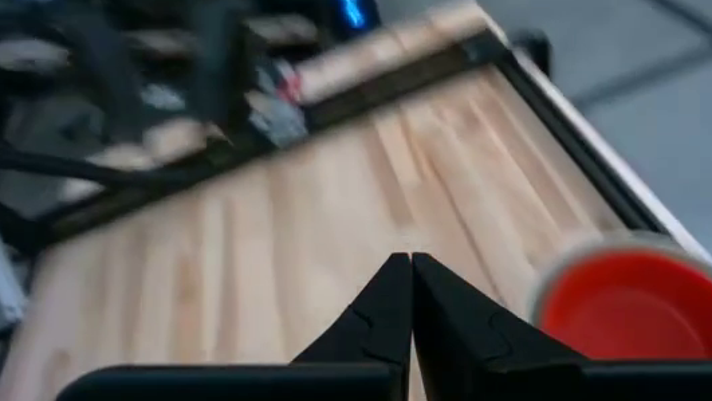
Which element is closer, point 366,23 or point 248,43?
point 248,43

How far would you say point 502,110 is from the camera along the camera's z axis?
551 millimetres

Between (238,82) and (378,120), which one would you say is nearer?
(238,82)

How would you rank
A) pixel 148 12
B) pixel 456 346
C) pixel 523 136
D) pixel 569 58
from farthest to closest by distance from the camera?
pixel 569 58 → pixel 523 136 → pixel 148 12 → pixel 456 346

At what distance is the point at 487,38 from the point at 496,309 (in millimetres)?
622

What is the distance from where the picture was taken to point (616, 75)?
5.534ft

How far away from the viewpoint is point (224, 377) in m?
0.03

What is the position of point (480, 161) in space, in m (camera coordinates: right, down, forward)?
(0.149, -0.046, 0.512)

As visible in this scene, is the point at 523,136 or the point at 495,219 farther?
the point at 523,136

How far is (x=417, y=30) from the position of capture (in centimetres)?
72.0

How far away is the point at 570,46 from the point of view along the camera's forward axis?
188.5cm

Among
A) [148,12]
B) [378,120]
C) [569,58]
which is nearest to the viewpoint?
[148,12]

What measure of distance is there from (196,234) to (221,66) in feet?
1.35

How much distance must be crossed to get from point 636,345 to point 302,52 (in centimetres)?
32.4

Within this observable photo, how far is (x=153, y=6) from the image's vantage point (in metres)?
0.24

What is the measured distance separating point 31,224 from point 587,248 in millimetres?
745

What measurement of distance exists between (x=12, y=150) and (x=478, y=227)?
23.31 inches

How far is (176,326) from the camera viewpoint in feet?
1.68

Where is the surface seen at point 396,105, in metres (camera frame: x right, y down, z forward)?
(0.059, -0.137, 0.629)

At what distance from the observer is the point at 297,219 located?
55.6cm

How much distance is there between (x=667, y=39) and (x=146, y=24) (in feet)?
6.89

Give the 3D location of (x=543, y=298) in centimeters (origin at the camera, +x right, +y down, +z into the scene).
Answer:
(14.1, 7.3, 31.8)

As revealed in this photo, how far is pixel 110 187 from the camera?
712 mm
